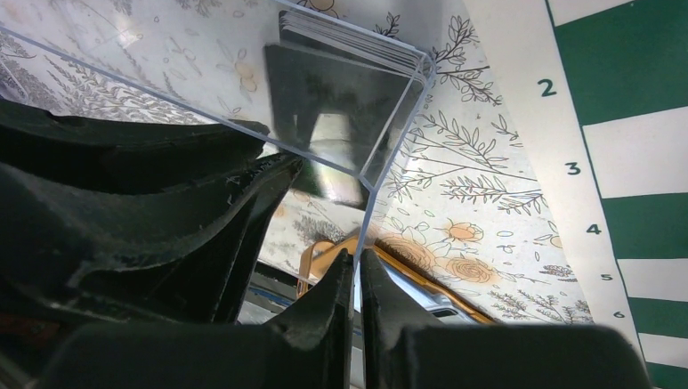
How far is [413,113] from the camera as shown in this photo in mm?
156

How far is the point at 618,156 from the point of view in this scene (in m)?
0.130

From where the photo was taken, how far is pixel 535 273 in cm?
20.6

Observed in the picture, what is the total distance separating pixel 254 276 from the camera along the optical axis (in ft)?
1.426

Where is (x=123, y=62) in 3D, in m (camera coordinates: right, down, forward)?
(-0.124, -0.074, 0.223)

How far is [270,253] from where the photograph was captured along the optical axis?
35.8 centimetres

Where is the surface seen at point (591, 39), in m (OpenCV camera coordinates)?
(0.071, -0.044, 0.108)

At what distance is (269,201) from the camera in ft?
0.485

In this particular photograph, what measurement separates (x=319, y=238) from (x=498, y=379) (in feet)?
0.855

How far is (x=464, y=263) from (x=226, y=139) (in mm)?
156

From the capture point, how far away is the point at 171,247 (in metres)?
0.077

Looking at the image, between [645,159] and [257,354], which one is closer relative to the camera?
[257,354]

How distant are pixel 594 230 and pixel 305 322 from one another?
0.143 m

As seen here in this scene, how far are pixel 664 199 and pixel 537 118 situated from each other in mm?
57

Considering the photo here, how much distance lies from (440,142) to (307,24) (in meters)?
0.071

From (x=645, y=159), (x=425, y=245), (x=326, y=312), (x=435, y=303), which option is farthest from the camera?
(x=435, y=303)

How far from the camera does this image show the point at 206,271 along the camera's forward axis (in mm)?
125

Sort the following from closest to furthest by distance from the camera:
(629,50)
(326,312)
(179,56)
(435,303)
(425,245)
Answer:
1. (326,312)
2. (629,50)
3. (179,56)
4. (425,245)
5. (435,303)

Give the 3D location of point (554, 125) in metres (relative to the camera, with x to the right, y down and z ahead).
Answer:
(0.074, -0.024, 0.133)

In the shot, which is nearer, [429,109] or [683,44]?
[683,44]

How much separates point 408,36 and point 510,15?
0.113 feet

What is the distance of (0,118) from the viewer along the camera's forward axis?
0.267 ft
